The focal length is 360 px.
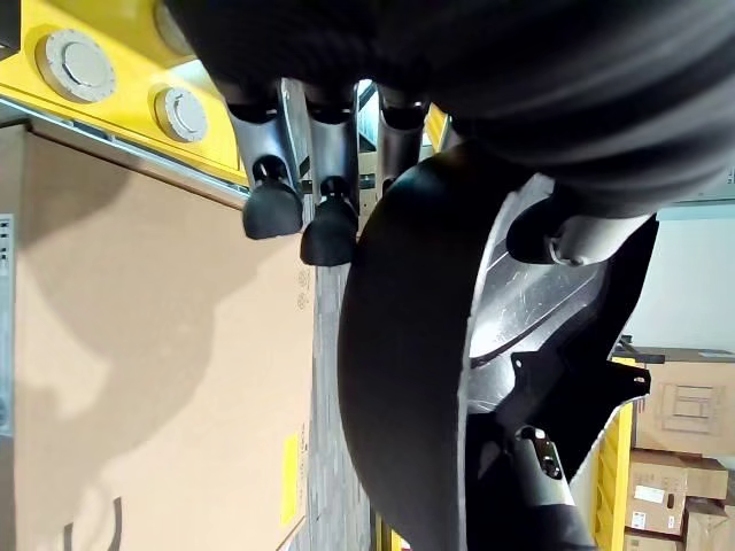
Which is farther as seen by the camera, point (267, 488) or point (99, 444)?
point (267, 488)

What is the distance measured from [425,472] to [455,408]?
2.1 cm

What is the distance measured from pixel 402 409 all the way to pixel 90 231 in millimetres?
251

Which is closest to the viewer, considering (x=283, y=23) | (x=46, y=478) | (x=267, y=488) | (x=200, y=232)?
(x=283, y=23)

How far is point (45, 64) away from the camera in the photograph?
0.435 meters

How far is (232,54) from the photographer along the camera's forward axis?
0.222ft

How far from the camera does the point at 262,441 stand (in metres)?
0.411

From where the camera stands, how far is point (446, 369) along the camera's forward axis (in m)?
0.080

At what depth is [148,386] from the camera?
0.902 feet

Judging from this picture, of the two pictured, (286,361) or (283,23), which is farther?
(286,361)

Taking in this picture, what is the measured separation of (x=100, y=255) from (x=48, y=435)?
0.380 ft

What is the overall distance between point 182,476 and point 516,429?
0.276m

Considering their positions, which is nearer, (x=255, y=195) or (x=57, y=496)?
(x=255, y=195)

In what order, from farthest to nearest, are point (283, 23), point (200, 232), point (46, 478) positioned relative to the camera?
point (200, 232), point (46, 478), point (283, 23)

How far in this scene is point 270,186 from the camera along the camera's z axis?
4.03 inches

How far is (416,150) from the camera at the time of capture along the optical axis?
0.387 ft

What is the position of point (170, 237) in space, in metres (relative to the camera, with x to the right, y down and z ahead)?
(-0.168, -0.049, 0.292)

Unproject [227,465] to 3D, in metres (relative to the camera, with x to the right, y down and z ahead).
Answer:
(-0.147, 0.168, 0.355)

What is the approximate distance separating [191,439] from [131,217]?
19.0 centimetres

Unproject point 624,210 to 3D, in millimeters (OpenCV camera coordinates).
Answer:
(53, -18, 76)

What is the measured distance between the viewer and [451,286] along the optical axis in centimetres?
8.1

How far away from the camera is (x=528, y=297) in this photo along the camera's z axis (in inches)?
9.43

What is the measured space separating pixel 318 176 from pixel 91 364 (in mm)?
228
